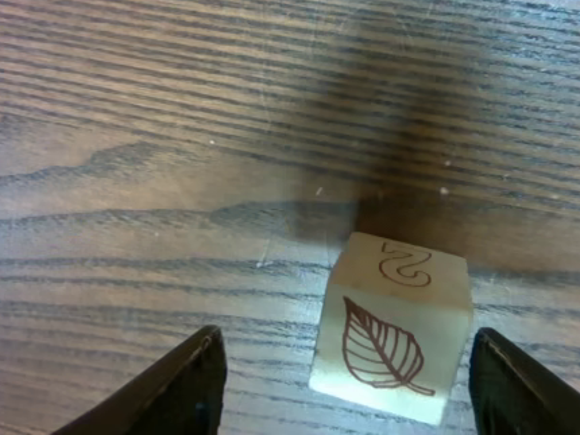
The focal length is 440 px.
the block grip opening	3.0 centimetres
distance camera to the block	9.0 centimetres
